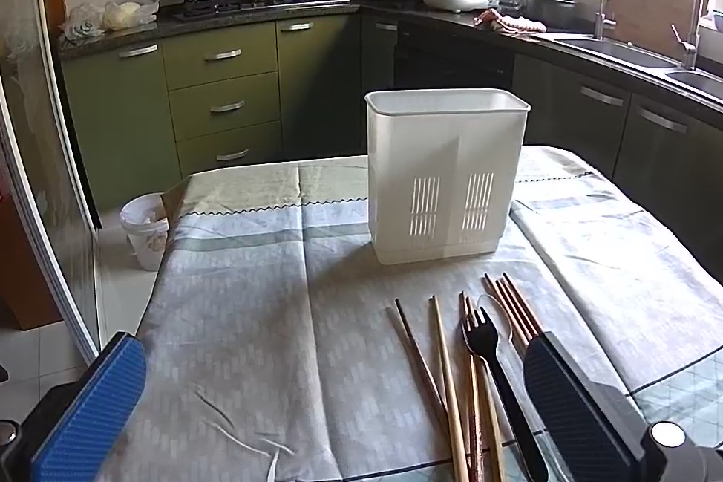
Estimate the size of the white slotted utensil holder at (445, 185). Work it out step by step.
Real size ≈ 16.6 cm
Edges: (446, 89), (451, 258)
Apparent size = √((451 − 446)² + (258 − 89)²) = 169 px
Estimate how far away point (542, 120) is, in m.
1.178
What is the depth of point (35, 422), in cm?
7.0
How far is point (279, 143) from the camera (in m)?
2.017
